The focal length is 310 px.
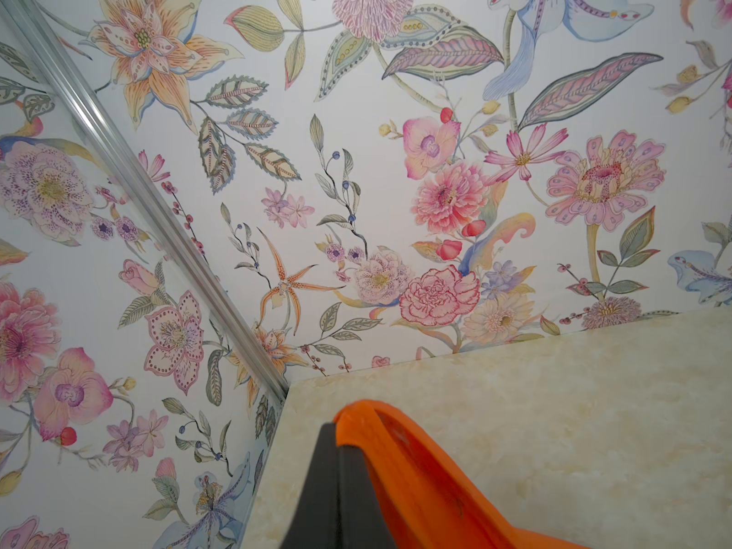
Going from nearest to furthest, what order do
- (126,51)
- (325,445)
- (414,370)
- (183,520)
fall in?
(325,445) → (126,51) → (183,520) → (414,370)

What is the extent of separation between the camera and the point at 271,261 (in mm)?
603

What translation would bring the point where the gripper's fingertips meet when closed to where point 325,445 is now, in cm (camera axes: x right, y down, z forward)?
(-0.2, -0.5, -1.3)

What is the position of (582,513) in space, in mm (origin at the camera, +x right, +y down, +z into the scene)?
(277, 289, 432)

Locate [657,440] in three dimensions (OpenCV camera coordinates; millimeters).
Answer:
(400, 214, 470)

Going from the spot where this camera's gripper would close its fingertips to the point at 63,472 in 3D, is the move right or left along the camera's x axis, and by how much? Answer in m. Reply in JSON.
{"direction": "left", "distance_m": 0.365}

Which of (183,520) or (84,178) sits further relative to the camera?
(183,520)

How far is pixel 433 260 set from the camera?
22.60 inches

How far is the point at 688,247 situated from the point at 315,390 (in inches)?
28.73

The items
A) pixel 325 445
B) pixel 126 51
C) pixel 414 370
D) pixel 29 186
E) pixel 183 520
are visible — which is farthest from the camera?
pixel 414 370

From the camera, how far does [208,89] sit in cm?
44.9

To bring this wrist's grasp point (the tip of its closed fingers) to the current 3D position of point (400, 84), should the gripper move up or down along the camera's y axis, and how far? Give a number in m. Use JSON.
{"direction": "up", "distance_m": 0.299}

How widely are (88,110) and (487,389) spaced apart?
825 mm

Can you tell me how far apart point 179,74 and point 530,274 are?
2.150 feet

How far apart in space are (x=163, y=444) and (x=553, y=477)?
597mm

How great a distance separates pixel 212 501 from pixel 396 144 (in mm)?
665

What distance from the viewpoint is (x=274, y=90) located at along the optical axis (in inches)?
17.56

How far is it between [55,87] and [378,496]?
67.4 cm

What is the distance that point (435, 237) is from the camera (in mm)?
551

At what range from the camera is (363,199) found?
52.4 cm

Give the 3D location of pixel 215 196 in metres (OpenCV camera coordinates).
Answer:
(-0.277, -0.135, 0.539)

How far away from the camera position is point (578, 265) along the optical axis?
1.840ft

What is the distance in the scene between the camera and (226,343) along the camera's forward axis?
663 millimetres

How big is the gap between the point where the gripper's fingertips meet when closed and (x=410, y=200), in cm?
46.2

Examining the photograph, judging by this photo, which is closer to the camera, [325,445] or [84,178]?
[325,445]

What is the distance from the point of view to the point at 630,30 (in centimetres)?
39.2
